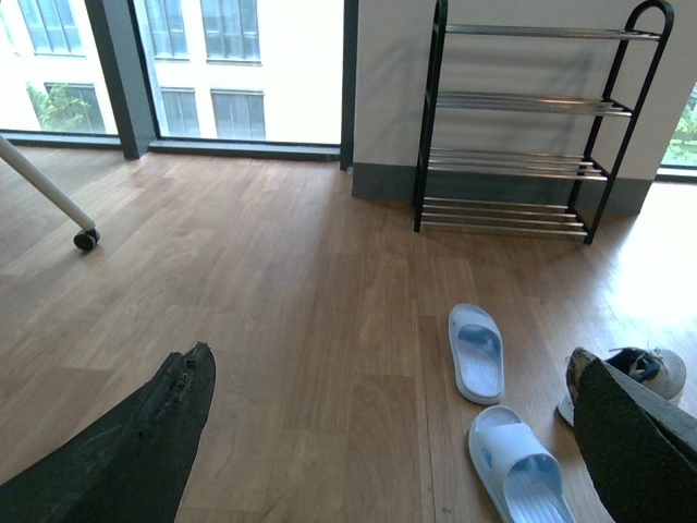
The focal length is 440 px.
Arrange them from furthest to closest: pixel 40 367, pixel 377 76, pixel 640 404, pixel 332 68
1. pixel 332 68
2. pixel 377 76
3. pixel 40 367
4. pixel 640 404

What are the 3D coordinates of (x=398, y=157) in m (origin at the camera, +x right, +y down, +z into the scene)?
(0.157, -0.347, 1.382)

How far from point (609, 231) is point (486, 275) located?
467 millimetres

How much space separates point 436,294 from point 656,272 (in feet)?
1.82

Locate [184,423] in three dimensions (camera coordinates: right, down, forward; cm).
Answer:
(-3.2, 3.0, 8.4)

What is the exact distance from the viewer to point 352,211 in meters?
1.34

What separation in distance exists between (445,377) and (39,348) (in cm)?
77.8

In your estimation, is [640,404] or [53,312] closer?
[640,404]

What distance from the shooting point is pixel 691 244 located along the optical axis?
115.4 centimetres

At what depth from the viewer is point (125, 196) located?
56.81 inches

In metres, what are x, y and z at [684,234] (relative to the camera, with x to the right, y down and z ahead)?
(0.938, -0.089, 1.202)

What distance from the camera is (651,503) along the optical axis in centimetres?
7.3

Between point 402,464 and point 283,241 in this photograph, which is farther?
point 283,241

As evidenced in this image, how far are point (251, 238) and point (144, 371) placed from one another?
50.6 centimetres

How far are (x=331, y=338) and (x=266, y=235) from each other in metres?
0.47

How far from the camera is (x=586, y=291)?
98.3cm

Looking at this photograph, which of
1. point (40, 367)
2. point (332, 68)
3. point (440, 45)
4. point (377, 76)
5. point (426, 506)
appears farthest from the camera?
point (332, 68)

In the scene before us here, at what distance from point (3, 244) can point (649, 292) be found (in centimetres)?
164.5

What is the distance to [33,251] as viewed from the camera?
1.15 meters

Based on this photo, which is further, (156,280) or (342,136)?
(342,136)

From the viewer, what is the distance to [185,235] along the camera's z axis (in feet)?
3.98

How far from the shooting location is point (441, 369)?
78.7 centimetres

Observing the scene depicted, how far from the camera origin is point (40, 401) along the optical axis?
0.72m
